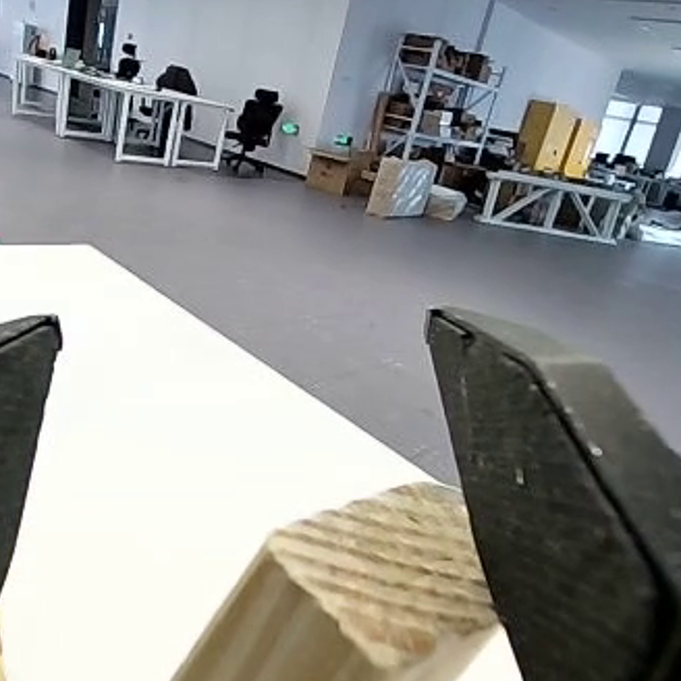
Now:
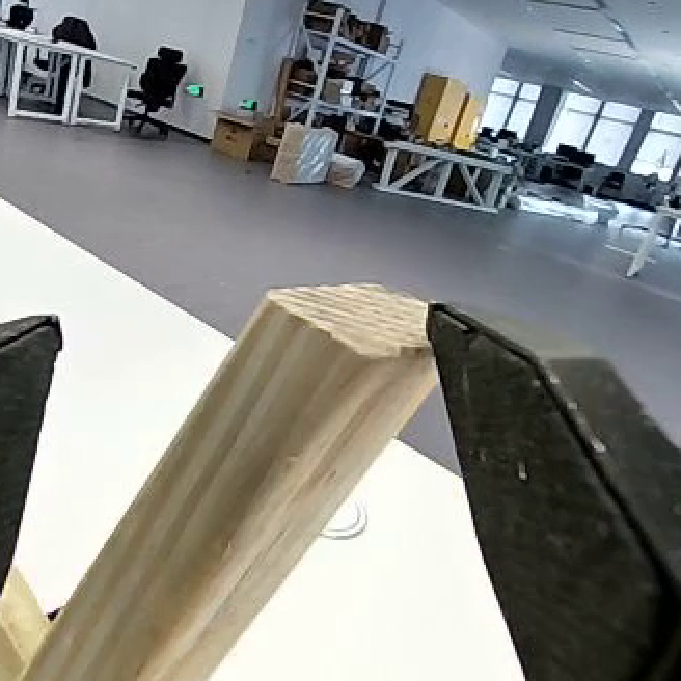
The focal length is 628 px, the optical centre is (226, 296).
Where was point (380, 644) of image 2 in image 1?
out of view
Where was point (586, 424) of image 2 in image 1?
on the gripper
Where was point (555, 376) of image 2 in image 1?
on the gripper
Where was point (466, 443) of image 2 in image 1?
on the gripper
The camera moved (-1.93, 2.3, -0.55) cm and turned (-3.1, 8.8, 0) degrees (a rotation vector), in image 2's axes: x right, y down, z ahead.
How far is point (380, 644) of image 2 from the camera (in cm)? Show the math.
Match in image 1: out of view, so can't triangulate
Depth by eye ≈ 30.0 cm
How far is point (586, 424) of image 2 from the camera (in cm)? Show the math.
Match in image 1: it moves with the camera, so can't triangulate
Depth by eye ≈ 6.2 cm
